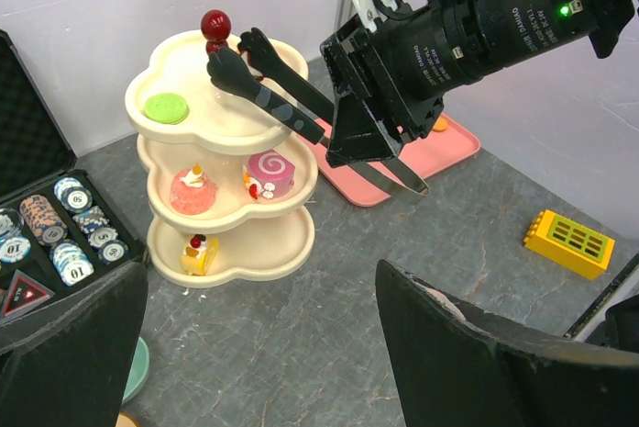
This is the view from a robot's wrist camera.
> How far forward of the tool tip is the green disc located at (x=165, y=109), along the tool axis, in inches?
10.4 inches
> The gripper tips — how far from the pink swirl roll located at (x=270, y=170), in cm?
33.5 centimeters
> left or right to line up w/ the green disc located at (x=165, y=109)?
left
